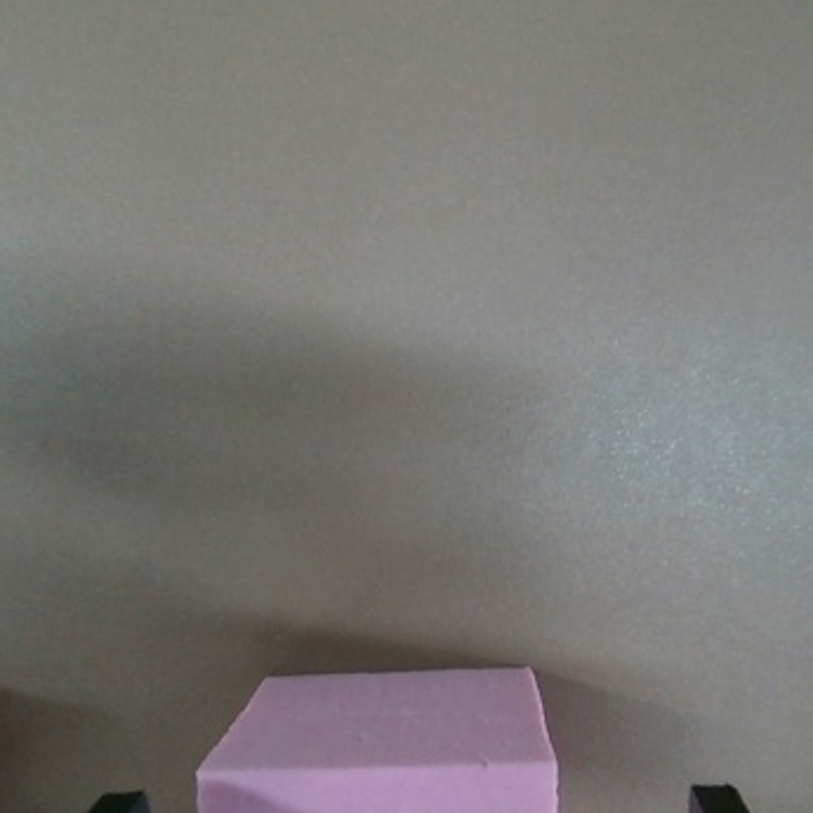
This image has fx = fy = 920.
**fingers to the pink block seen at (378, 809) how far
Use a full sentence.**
The gap from the gripper tips to the pink block seen at (378, 809) is around 0.6 in.

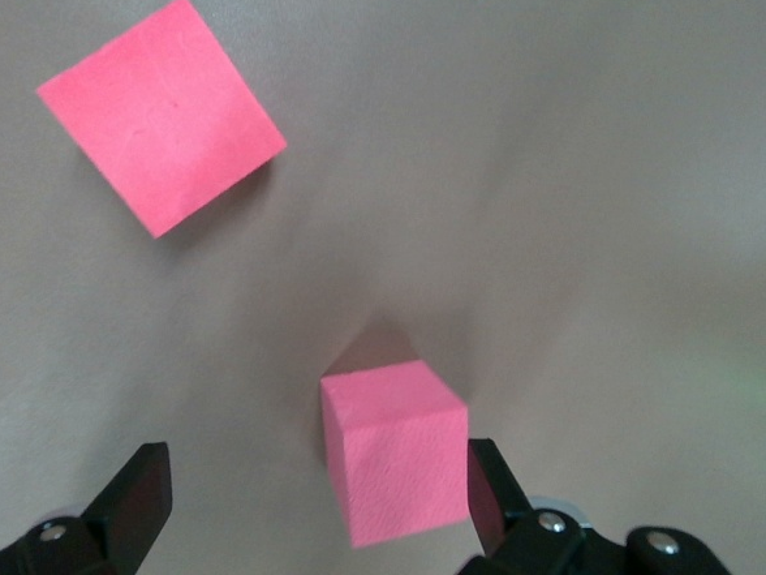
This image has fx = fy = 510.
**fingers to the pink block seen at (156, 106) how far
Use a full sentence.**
The gap from the gripper tips to the pink block seen at (156, 106) is around 5.1 in.

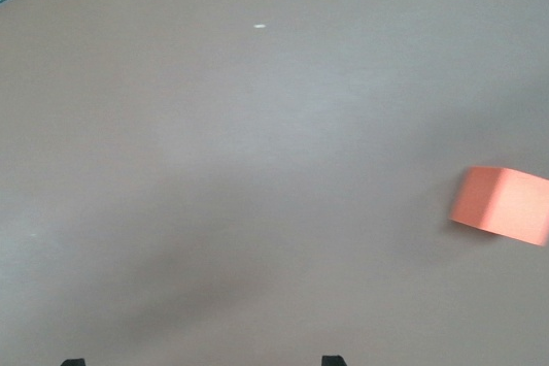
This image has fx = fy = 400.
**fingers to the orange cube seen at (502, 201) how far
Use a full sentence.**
The gap from the gripper tips to the orange cube seen at (502, 201) is around 13.7 in.

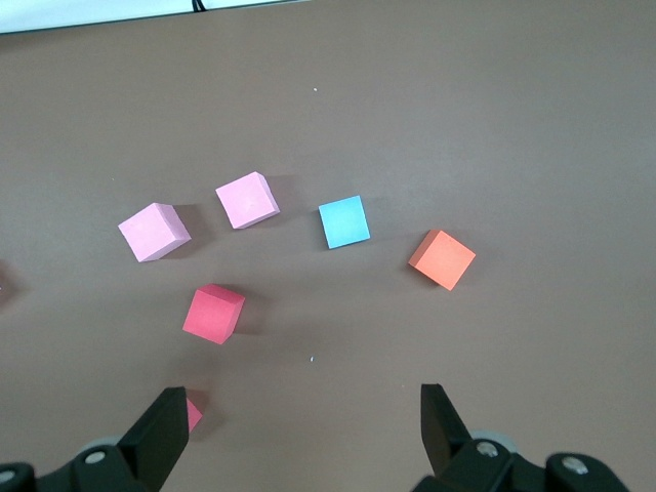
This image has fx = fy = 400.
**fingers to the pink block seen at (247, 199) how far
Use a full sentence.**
The gap from the gripper tips to the pink block seen at (247, 199) is around 16.1 in.

